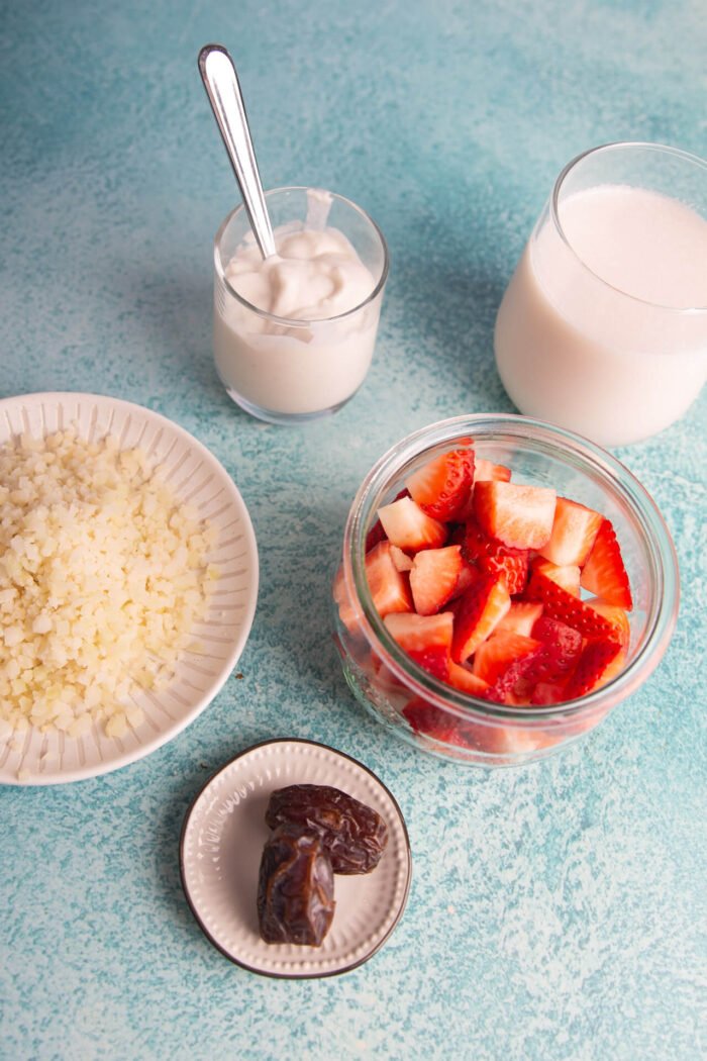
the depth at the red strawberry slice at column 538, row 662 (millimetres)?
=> 519 mm
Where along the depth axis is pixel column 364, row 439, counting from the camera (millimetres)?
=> 625 mm
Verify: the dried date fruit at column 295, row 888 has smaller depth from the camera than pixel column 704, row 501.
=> yes
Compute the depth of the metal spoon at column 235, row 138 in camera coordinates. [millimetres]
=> 554 mm
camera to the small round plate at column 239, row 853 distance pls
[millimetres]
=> 533 mm
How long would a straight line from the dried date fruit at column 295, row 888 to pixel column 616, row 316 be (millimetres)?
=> 243 mm
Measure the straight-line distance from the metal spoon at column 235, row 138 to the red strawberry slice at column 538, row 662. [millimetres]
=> 226 mm
